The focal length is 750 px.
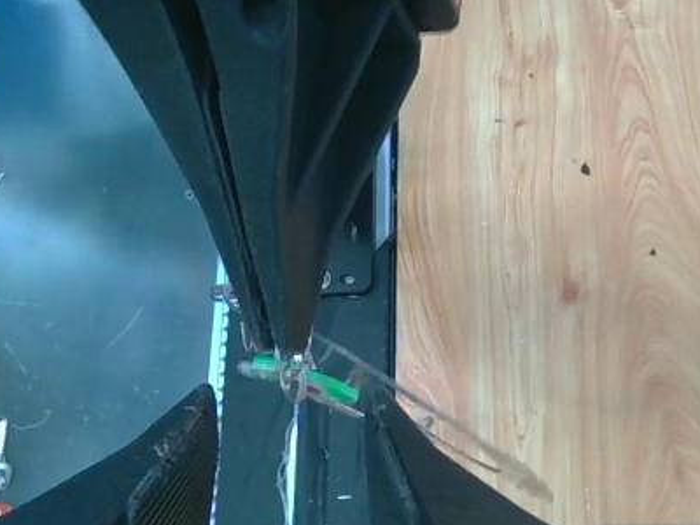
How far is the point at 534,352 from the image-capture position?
1.612 ft

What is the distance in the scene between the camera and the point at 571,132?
540mm

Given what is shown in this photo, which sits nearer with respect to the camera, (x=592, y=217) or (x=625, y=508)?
(x=625, y=508)

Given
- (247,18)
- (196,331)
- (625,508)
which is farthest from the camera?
(196,331)

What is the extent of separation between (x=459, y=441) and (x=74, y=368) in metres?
0.29

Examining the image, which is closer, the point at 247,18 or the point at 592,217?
the point at 247,18

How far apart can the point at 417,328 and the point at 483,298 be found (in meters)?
0.05

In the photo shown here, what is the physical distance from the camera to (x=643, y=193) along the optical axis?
51.2 centimetres

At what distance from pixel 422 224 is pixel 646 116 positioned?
170 mm

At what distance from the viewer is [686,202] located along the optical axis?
0.50m

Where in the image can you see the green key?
[335,391]

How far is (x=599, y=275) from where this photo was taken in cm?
50.0

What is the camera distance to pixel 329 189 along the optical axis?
0.573ft

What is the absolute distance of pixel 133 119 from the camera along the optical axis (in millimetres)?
629

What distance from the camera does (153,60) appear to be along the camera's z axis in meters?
0.14

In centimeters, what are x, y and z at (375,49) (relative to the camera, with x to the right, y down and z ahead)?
(0.6, -4.9, 17.6)

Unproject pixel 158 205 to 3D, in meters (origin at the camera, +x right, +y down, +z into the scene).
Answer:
(-0.152, -0.045, 0.593)

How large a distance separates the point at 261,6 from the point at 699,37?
19.74 inches
